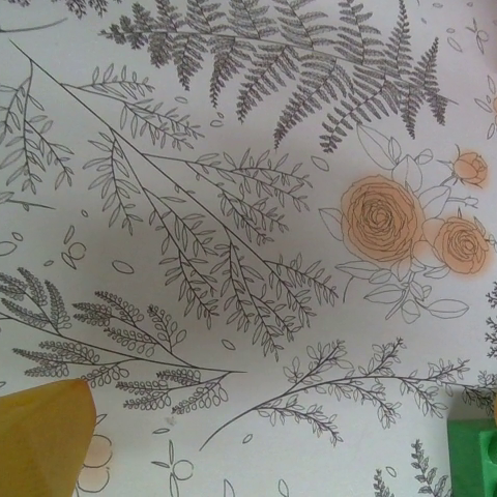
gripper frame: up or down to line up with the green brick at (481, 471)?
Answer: Down
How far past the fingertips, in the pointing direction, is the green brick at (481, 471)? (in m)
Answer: 0.026 metres
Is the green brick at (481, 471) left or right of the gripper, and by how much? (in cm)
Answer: Right by 6.9 centimetres
